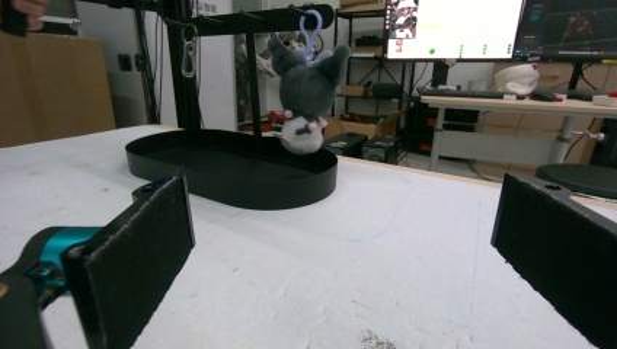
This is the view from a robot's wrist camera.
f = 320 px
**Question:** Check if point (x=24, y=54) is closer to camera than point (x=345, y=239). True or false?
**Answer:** false

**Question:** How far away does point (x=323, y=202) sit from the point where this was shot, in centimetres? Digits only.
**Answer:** 32.7

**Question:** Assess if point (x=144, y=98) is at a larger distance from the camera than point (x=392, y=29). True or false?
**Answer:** true

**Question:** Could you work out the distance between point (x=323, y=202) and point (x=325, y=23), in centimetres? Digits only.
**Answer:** 18.9

